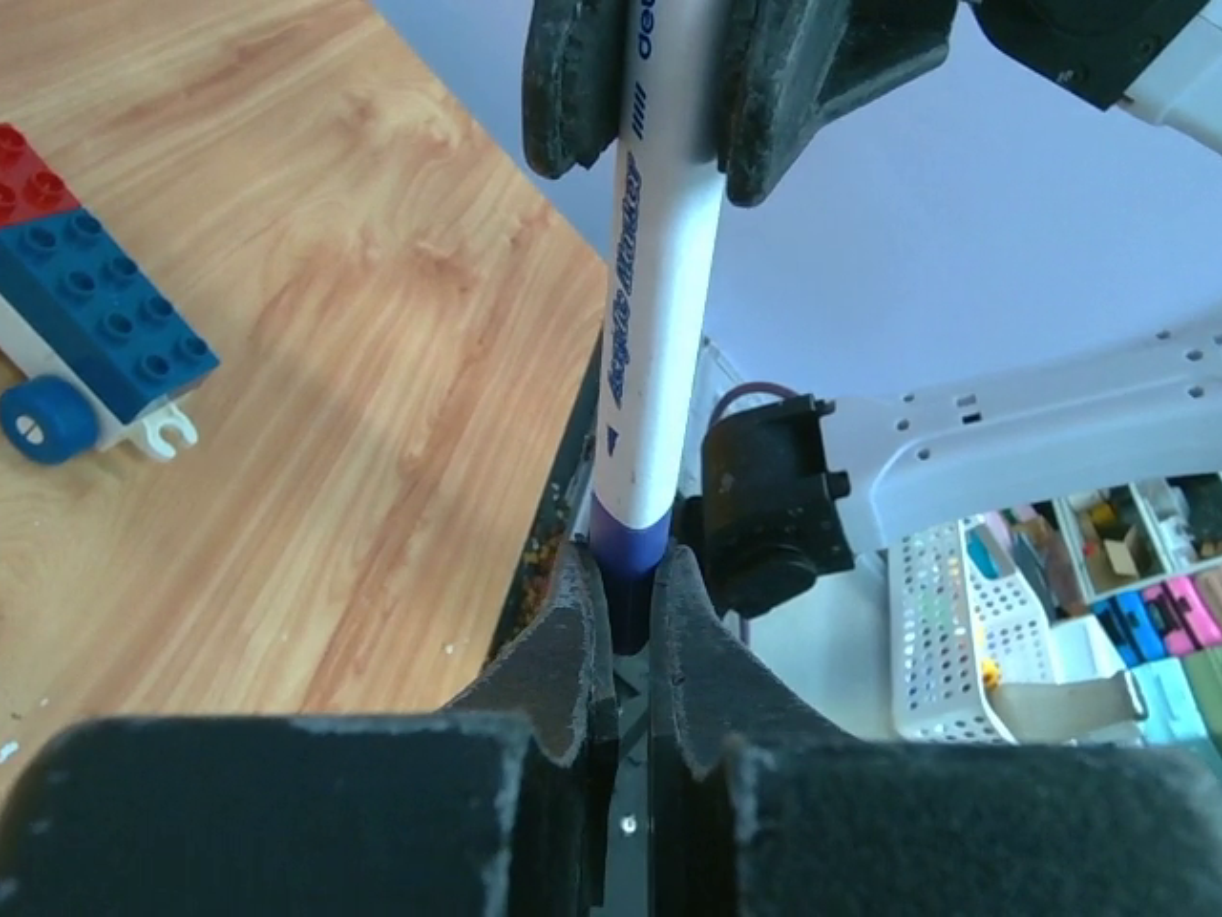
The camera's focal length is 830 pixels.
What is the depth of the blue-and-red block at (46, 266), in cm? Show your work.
Actual size ≈ 3.6 cm
Edges: (9, 301), (96, 220)
Apparent size = sqrt((96 - 9)^2 + (301 - 220)^2) = 119 px
Distance = focal length * actual size / apparent size = 830 * 3.6 / 119 = 25.1 cm
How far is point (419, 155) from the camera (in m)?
0.505
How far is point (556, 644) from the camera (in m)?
0.097
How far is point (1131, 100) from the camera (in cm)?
23.1
